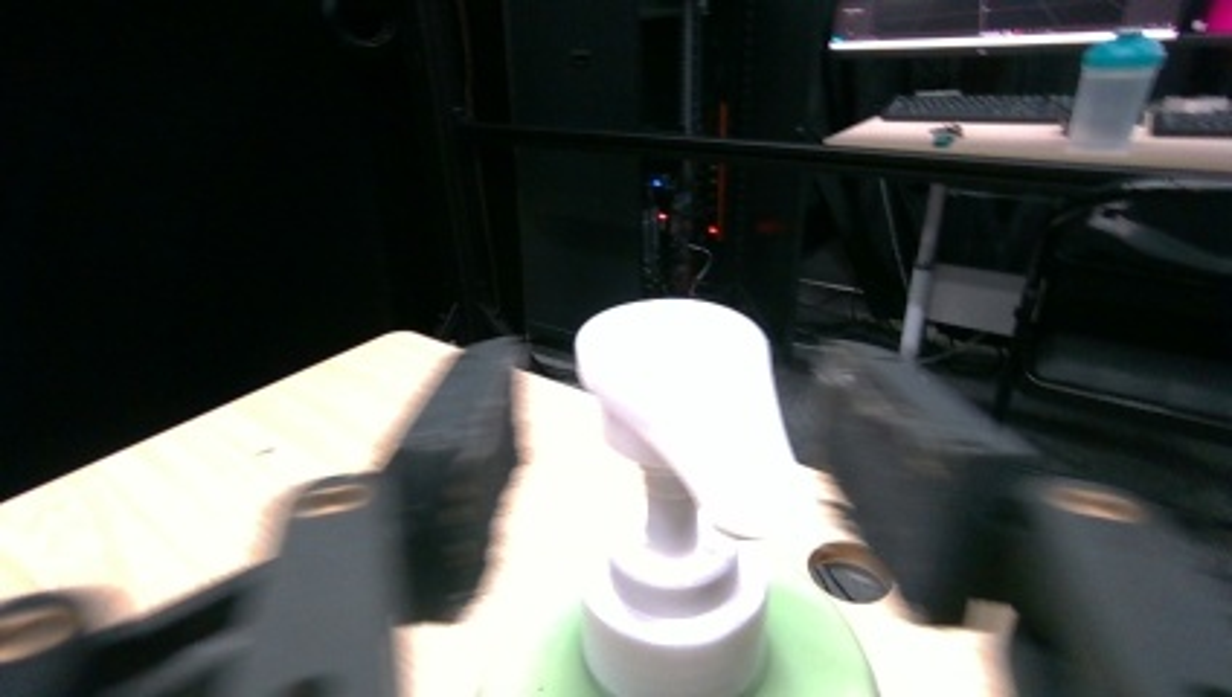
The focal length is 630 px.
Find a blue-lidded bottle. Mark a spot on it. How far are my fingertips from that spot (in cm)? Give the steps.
Where the fingertips would meet: pixel (664, 397), depth ≈ 11.2 cm
Blue-lidded bottle: pixel (1123, 62), depth ≈ 87.2 cm
Forward = object depth − fingertip depth = 87.2 − 11.2 = 76.0 cm
Right of the fingertips ≈ 70.1 cm
Down from the fingertips ≈ -41.0 cm
Straight-line distance = √(forward² + right² + down²) = √(76.0² + 70.1² + (-41.0)²) = 111.2 cm
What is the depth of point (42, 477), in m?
1.072
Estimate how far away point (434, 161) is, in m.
1.474
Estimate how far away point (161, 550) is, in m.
0.426
